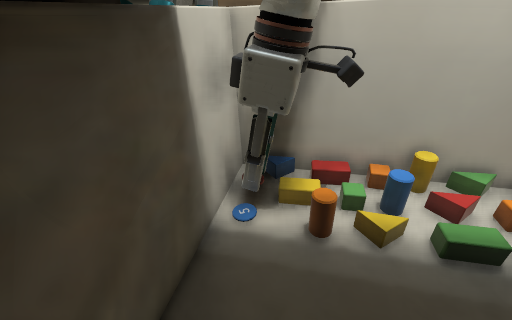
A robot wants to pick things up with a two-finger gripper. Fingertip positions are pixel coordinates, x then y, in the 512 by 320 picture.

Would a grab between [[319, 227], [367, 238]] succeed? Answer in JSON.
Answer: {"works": false, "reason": "finger_hits_object"}

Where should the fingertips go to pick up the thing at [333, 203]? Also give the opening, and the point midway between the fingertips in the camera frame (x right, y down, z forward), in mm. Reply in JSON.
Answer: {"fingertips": [[301, 210], [344, 218]], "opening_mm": 51, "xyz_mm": [82, 67, 299]}

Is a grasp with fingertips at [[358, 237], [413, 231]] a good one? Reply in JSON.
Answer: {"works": true}

